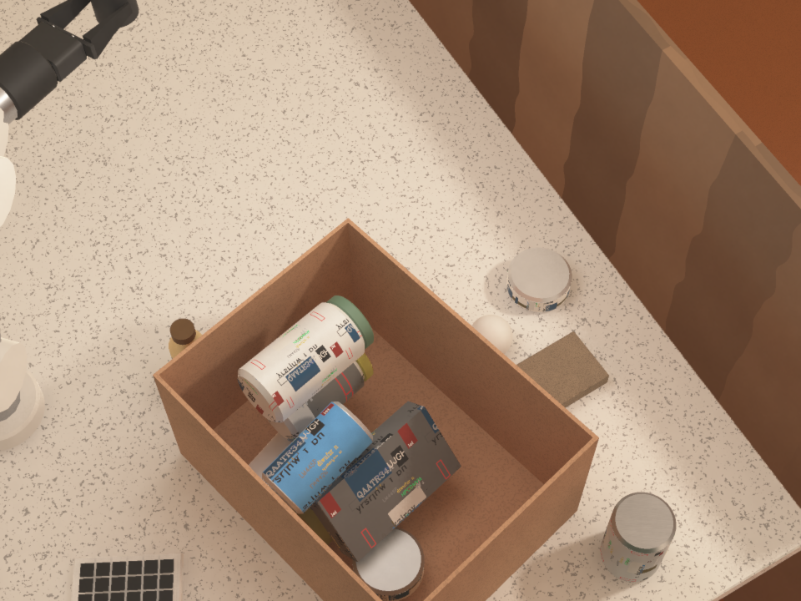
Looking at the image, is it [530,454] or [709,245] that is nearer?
[530,454]

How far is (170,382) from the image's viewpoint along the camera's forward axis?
5.106ft

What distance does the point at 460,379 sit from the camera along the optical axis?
1.674 metres

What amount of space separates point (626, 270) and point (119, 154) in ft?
2.564

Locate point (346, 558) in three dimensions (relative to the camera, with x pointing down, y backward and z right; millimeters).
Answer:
(311, -1641, -65)

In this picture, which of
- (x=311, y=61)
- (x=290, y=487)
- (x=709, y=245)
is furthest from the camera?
(x=311, y=61)

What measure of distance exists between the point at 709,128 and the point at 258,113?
663mm

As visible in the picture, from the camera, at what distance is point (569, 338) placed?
1.768 meters

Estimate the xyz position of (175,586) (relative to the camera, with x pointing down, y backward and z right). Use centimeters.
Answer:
(33.9, -161.4, -26.7)

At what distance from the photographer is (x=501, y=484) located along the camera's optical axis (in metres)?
1.688

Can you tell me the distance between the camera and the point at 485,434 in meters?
1.722

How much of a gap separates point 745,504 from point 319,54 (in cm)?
89.8

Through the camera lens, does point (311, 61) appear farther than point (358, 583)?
Yes

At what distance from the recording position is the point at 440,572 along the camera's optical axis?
5.357ft

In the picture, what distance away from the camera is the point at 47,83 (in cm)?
167.2

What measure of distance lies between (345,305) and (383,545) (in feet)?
0.957

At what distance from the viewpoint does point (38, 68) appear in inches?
65.27
